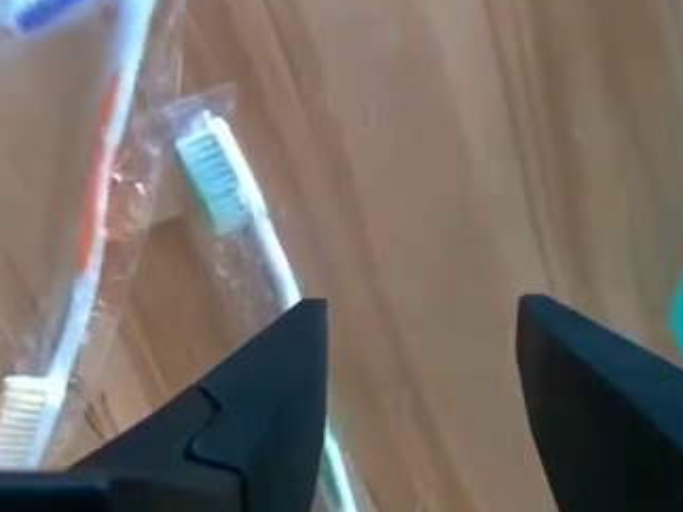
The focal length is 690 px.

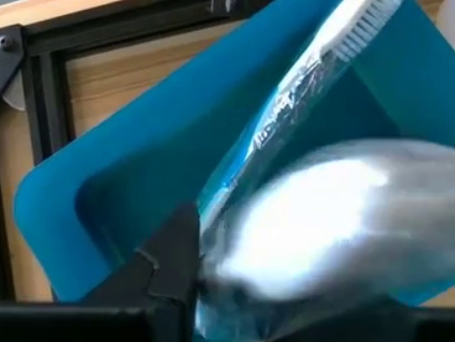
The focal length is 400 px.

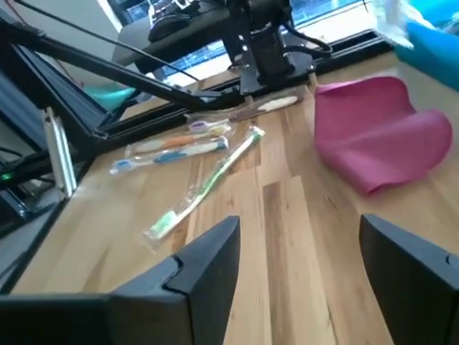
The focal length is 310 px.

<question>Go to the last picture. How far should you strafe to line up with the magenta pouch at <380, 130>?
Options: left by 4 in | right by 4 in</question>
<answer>right by 4 in</answer>
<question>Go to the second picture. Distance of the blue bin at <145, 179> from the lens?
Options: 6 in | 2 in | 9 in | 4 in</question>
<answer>9 in</answer>
